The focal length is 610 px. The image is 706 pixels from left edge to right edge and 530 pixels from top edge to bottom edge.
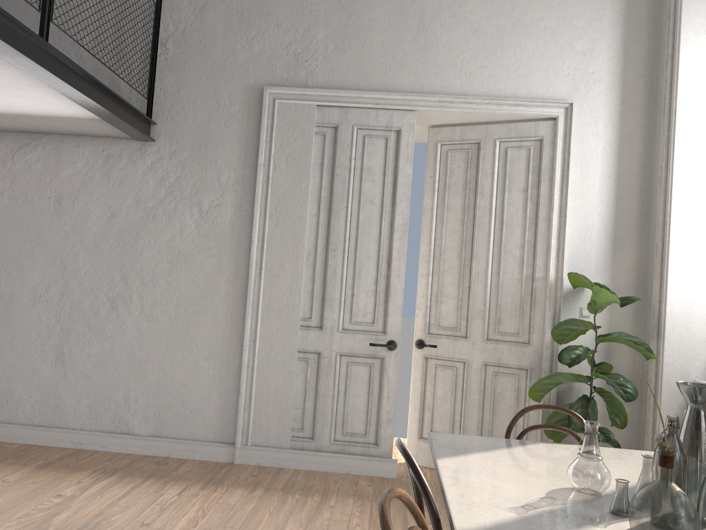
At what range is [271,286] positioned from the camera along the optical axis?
475cm

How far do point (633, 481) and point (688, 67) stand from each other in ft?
11.0

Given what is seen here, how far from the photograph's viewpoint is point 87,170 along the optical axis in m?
4.89

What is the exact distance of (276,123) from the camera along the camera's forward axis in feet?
15.8

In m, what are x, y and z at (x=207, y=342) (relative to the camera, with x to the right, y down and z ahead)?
(-1.14, 0.56, 4.77)

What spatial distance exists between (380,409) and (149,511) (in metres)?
1.82

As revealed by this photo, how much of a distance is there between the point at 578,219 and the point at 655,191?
0.57 m

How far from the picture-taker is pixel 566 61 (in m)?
4.69

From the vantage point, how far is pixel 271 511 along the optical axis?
3.72 meters

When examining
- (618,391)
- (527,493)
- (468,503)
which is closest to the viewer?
(468,503)

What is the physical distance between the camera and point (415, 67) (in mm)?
4764

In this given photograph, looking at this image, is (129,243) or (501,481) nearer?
(501,481)

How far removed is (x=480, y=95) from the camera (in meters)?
4.72

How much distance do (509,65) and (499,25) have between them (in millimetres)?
324

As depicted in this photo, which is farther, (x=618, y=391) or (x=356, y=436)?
(x=356, y=436)

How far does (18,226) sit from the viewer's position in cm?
491

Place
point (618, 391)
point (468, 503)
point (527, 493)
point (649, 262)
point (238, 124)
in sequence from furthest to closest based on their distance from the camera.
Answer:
point (238, 124), point (649, 262), point (618, 391), point (527, 493), point (468, 503)

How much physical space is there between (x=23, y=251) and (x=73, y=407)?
131 centimetres

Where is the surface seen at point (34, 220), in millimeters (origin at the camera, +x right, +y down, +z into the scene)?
(-2550, -399, 4901)

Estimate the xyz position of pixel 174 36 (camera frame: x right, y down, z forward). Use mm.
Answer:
(-1428, -1868, 4899)

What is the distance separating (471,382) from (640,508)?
3383mm

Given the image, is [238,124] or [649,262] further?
[238,124]

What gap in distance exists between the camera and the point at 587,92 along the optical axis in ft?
15.3
